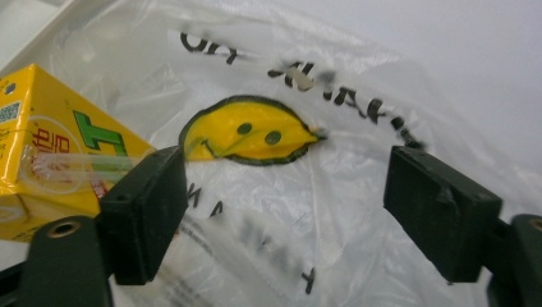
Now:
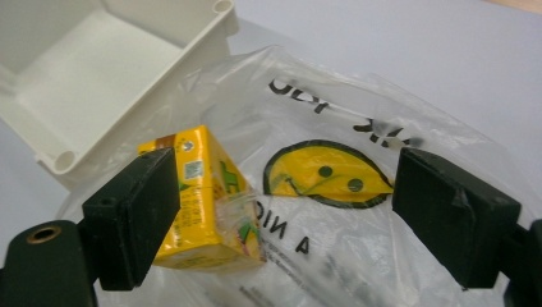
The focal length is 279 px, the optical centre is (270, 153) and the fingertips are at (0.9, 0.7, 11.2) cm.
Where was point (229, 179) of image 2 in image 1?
[99, 135]
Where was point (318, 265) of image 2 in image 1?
[233, 231]
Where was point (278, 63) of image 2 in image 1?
[162, 5]
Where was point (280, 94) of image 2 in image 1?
[196, 51]
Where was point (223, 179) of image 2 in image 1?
[78, 131]
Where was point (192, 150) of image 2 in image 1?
[14, 93]
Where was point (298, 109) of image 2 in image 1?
[215, 65]
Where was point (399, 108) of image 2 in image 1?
[296, 34]
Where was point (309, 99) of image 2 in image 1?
[227, 52]
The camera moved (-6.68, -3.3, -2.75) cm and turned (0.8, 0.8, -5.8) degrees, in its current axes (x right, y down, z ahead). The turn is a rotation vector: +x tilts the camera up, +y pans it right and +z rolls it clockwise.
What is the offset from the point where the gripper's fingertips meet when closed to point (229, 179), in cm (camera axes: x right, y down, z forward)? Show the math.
In image 1: (99, 135)
Lens distortion: small
With the camera's turn undone = (99, 135) rotated by (-0.8, -0.8, 5.8) degrees = (96, 121)
Shift in x = 96 - 229 = -133 px
Pixels from centre = 96 - 270 = -174 px
Depth = (focal length * move right - pixels from centre * move ahead) / shift = (279 * (-6.68) - (-174) * (-2.75)) / (-133) = (-1863.72 - 478.5) / (-133) = -2342.22 / (-133) = 17.6 cm
Right of the camera = (x - centre x) * depth / focal length = (229 - 270) * 17.6 / 279 = -2.6 cm
Down from the camera = (y - centre y) * depth / focal length = (179 - 153) * 17.6 / 279 = 1.6 cm
Offset = (right, down, depth) - fingertips = (-2.6, 1.6, 17.6) - (0.9, 0.7, 11.2) = (-3.5, 0.9, 6.4) cm
Between the fingers? no
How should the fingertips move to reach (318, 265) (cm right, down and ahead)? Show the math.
In image 1: (233, 231)
Lens distortion: small
With the camera's turn undone = (233, 231) rotated by (-0.8, -0.8, 5.8) degrees = (221, 231)
Shift in x = 221 - 318 = -97 px
Pixels from centre = 221 - 270 = -49 px
Depth = (focal length * move right - pixels from centre * move ahead) / shift = (279 * (-6.68) - (-49) * (-2.75)) / (-97) = (-1863.72 - 134.75) / (-97) = -1998.47 / (-97) = 20.6 cm
Right of the camera = (x - centre x) * depth / focal length = (318 - 270) * 20.6 / 279 = 3.5 cm
Down from the camera = (y - centre y) * depth / focal length = (265 - 153) * 20.6 / 279 = 8.3 cm
Offset = (right, down, depth) - fingertips = (3.5, 8.3, 20.6) - (0.9, 0.7, 11.2) = (2.6, 7.6, 9.4) cm
Between the fingers? no
